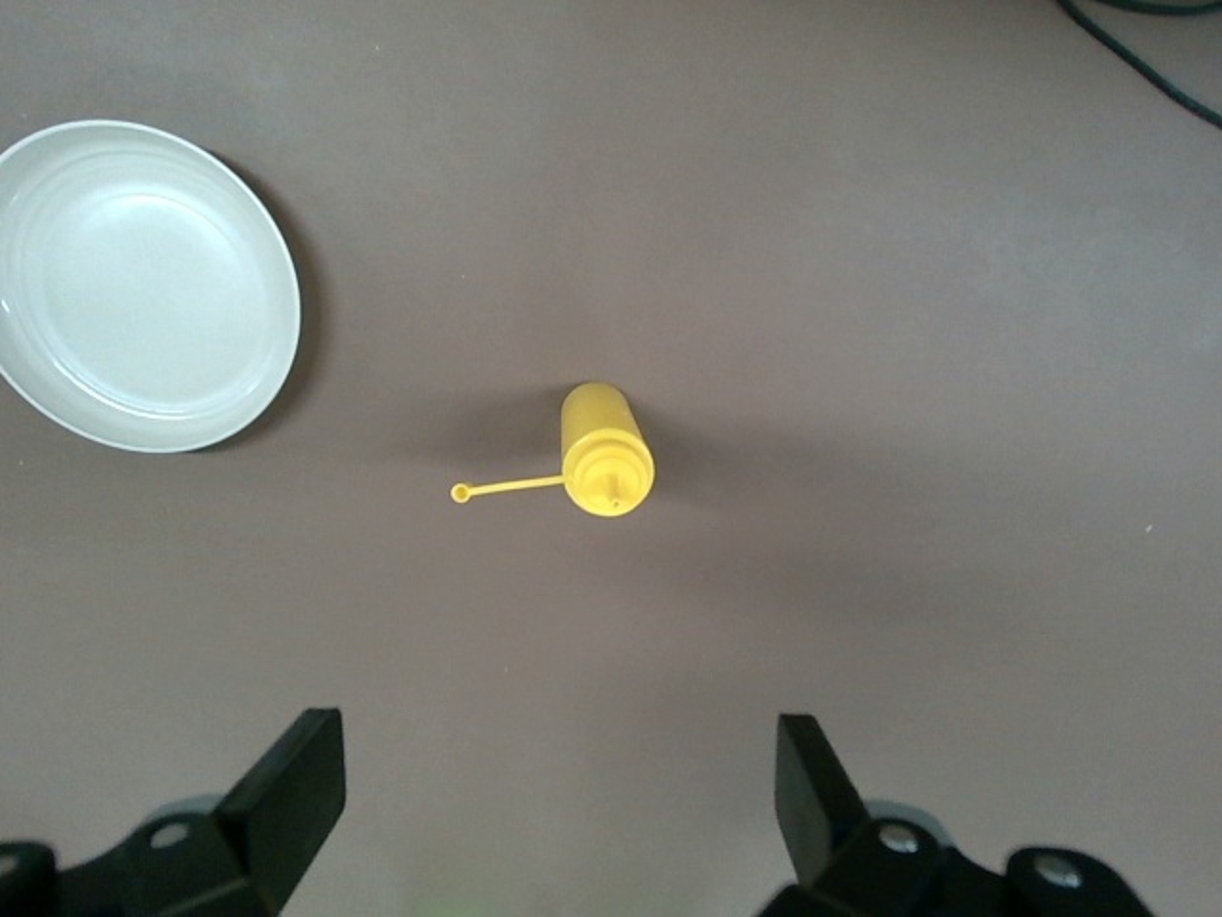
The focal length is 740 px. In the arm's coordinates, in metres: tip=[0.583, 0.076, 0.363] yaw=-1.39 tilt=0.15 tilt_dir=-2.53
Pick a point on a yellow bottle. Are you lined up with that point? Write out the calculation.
Yellow bottle: pixel (604, 476)
Spot straight below the gripper: (562, 469)
Offset right in the picture ≈ 0.020 m
Offset up in the picture ≈ -0.001 m
Picture right, in the arm's axes = (cos(yaw), sin(yaw)) = (cos(-1.39), sin(-1.39)) = (0.180, -0.984)
Picture up, in the arm's axes = (-sin(yaw), cos(yaw)) = (0.984, 0.180)
Move = offset right * picture right + offset up * picture up = 0.020 * (0.180, -0.984) + (-0.001) * (0.984, 0.180) = (0.003, -0.020) m
New position = tip + move = (0.583, 0.076) + (0.003, -0.020) = (0.586, 0.056) m
Length of the move = sqrt(0.003^2 + (-0.020)^2) = 0.02022 m
Lined up (within 0.02 m)? 0.02022 >= 0.02, so no
